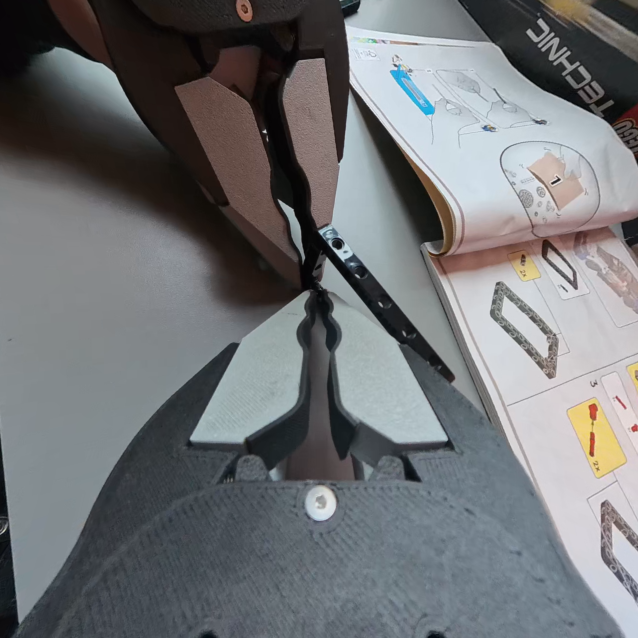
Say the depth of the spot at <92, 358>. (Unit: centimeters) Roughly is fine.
13
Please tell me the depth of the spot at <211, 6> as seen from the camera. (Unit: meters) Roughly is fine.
0.09
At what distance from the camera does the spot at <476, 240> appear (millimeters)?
172
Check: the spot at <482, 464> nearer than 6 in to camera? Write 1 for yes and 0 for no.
1
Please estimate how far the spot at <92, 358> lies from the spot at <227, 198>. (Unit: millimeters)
105
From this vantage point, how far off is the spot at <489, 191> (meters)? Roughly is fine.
0.17
